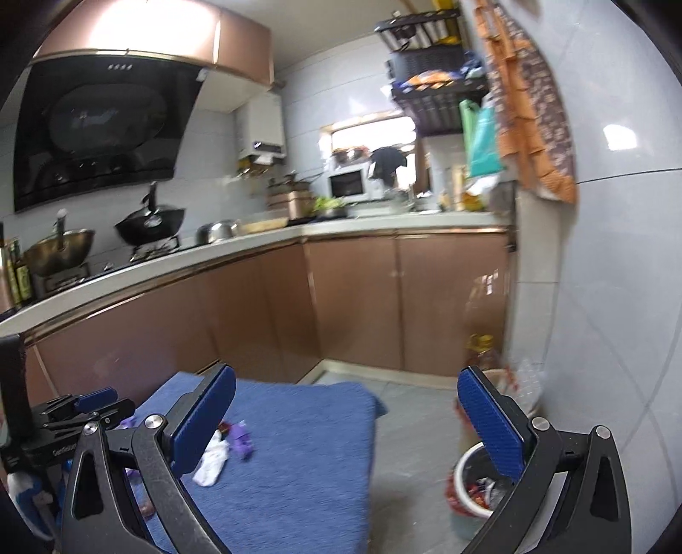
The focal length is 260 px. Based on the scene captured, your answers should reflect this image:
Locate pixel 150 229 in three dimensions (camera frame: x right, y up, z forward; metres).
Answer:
(-0.704, 0.215, 0.733)

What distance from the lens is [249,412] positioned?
0.498 m

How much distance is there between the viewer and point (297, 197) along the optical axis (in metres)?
1.494

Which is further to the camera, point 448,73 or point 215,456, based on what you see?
point 448,73

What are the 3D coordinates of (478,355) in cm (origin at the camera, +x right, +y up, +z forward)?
(51.7, -25.9, 91.6)

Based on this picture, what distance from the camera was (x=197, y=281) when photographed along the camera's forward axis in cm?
74.4

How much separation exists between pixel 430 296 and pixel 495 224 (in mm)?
392

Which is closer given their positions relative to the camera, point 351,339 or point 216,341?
point 216,341

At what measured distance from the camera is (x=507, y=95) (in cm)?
46.8

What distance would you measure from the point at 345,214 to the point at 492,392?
1454 mm

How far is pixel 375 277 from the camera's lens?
3.693 ft

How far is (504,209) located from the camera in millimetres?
698

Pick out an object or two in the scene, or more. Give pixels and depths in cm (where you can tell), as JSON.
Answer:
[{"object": "bin", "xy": [473, 485]}, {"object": "tissue", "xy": [211, 463], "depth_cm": 33.3}]

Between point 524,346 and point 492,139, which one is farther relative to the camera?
point 524,346

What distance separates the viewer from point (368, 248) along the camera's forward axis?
1100 millimetres

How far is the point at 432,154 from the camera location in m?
1.333

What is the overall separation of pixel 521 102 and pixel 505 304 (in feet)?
2.404

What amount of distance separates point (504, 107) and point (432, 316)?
0.837 m
